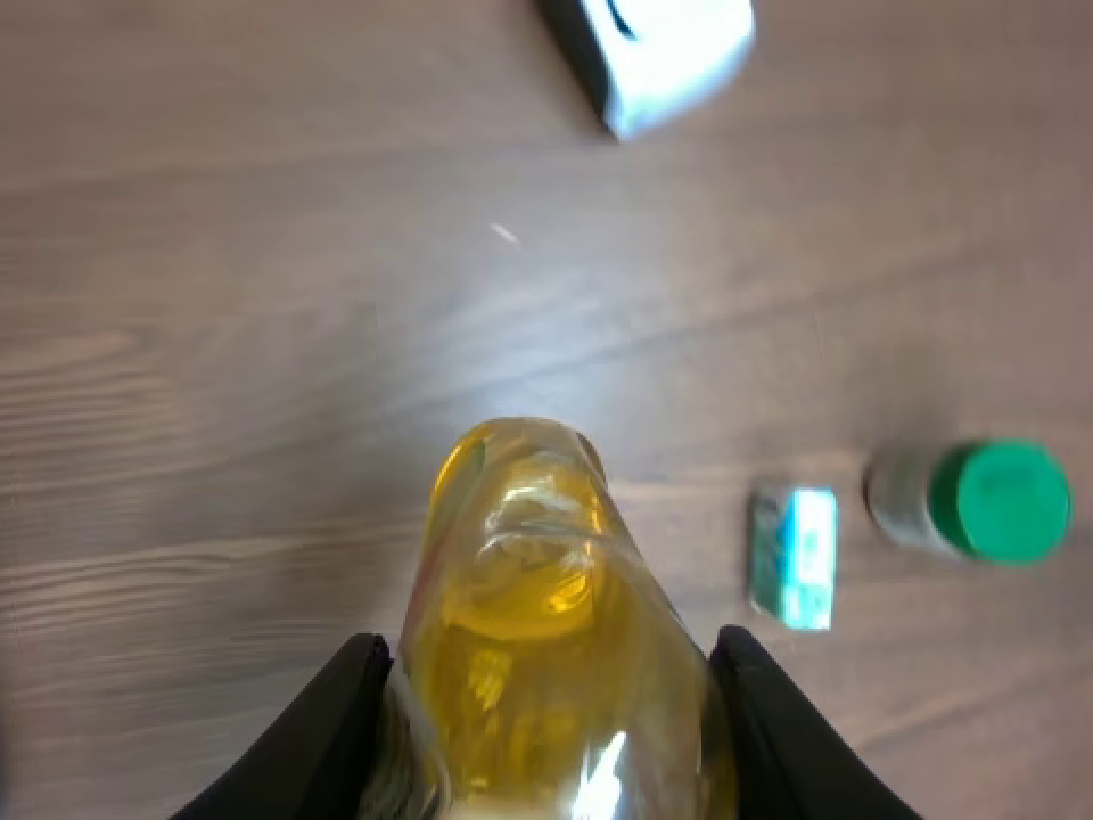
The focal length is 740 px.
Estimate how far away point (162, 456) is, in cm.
41.1
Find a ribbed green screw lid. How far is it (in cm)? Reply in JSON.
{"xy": [1000, 502], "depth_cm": 38.3}
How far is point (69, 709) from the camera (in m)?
0.40
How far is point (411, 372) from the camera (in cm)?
43.1
